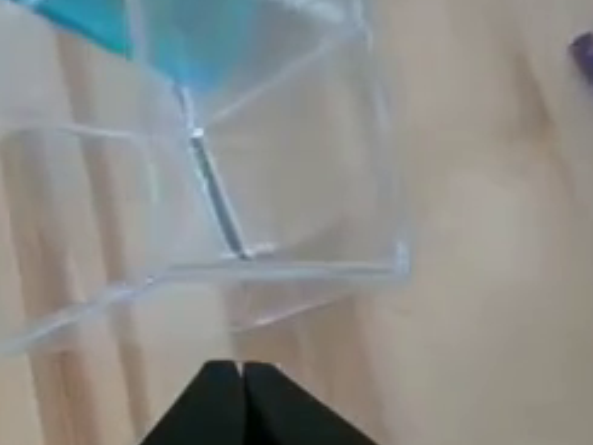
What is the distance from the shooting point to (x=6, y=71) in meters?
0.271

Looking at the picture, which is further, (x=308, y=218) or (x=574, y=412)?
(x=308, y=218)

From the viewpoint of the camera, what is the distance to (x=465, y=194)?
17.3 cm

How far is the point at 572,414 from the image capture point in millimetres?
159

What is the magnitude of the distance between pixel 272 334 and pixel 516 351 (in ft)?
0.197

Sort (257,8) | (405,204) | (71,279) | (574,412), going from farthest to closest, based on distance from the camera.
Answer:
(71,279)
(257,8)
(405,204)
(574,412)

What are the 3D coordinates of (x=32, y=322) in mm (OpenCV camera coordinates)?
(-89, 34, 254)

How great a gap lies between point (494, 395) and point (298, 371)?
0.157 ft

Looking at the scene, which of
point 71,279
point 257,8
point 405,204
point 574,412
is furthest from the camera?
point 71,279

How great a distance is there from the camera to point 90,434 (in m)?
0.235

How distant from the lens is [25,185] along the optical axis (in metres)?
0.261

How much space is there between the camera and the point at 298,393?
9.4 centimetres

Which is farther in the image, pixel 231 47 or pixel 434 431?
pixel 231 47

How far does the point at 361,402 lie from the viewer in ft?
0.603

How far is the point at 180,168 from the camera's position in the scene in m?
0.220

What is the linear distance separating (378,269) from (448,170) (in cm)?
2.7

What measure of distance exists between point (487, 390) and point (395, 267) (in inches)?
1.29

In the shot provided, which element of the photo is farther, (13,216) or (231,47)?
(13,216)

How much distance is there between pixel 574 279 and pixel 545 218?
13 mm

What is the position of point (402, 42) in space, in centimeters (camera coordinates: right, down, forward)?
(2.3, -4.0, 18.4)

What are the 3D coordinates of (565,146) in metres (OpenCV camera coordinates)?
(0.051, -0.014, 0.163)

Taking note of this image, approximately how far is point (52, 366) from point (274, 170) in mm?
106

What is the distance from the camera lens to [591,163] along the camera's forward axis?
160 millimetres
